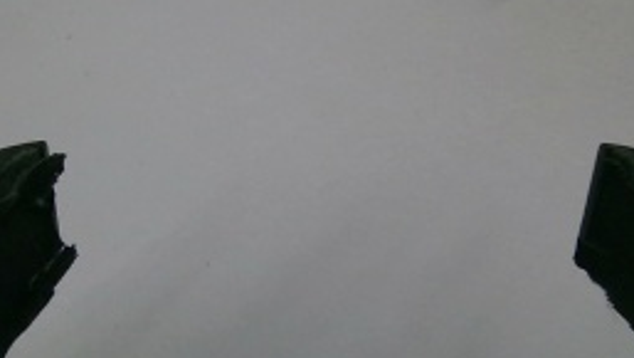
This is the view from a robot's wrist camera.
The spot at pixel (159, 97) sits 22.8 centimetres from the camera.
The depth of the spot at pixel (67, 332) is 16.3 centimetres.
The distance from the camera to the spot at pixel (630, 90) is 22.5 centimetres.
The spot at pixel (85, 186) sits 19.8 centimetres from the camera.
